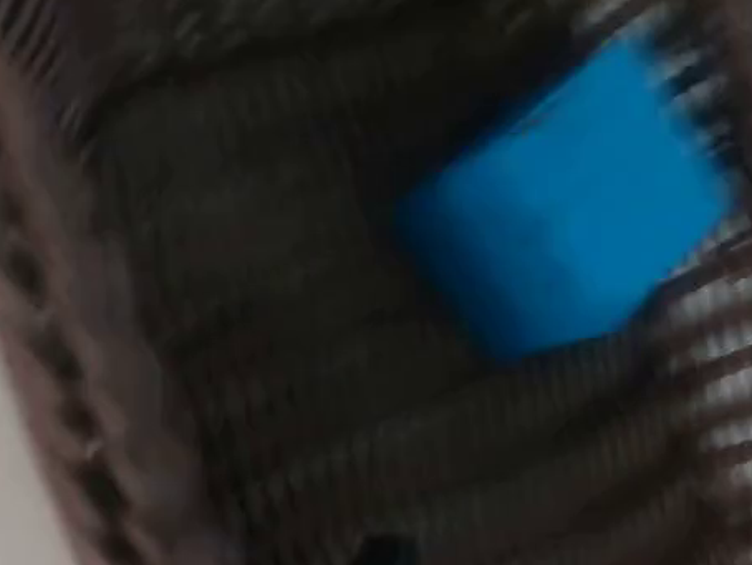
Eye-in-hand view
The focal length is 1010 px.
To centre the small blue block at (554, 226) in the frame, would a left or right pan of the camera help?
right
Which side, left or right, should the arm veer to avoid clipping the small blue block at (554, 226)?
left
